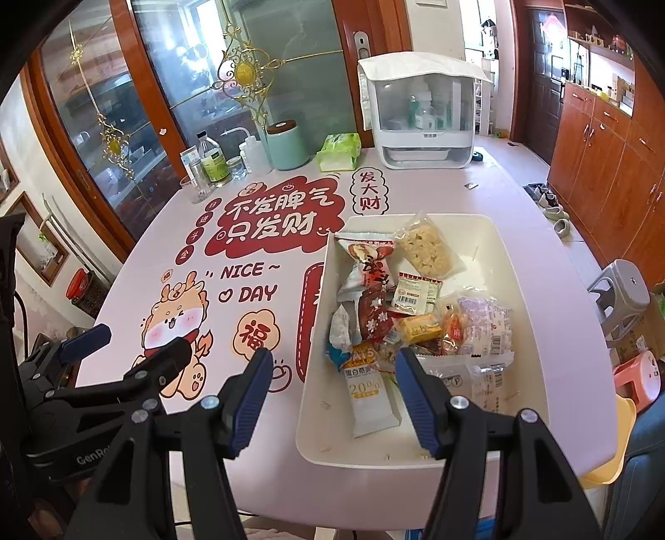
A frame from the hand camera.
estimated depth of the surface at (377,115): 19 inches.
the surface at (311,89) depth: 23 inches.
the surface at (392,420) depth value: 10 inches.
further back: the surface at (321,98) or the surface at (180,406): The surface at (321,98).
real distance the surface at (377,115) to the surface at (311,89): 11 inches.
distance from the surface at (484,419) to the surface at (239,465): 13 inches.
closer: the surface at (484,419) or the surface at (239,465): The surface at (484,419).
